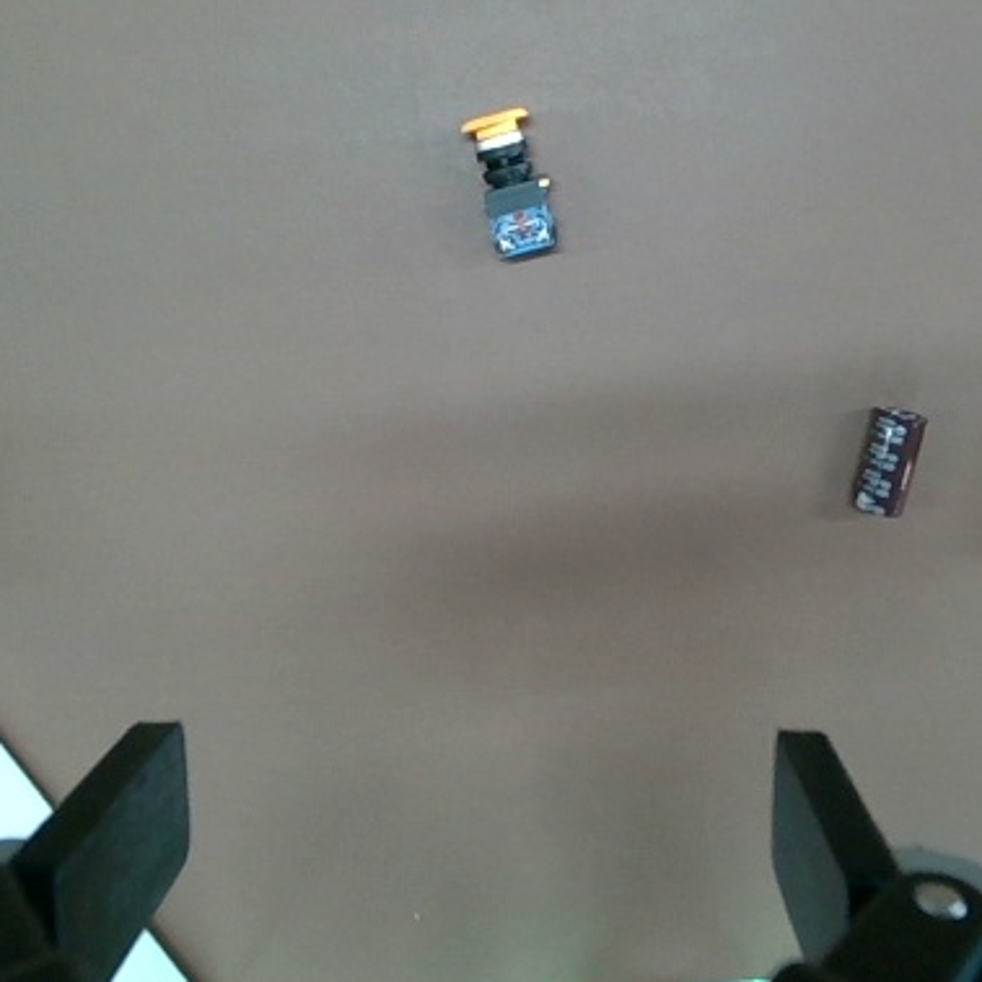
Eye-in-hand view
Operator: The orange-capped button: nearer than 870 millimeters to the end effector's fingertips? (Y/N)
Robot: Y
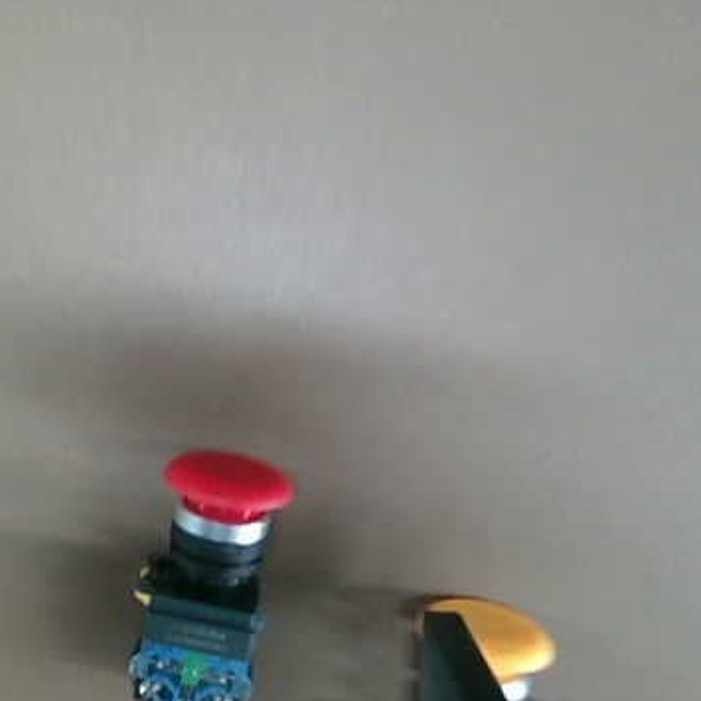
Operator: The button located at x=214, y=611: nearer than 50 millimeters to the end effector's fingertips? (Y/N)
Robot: N
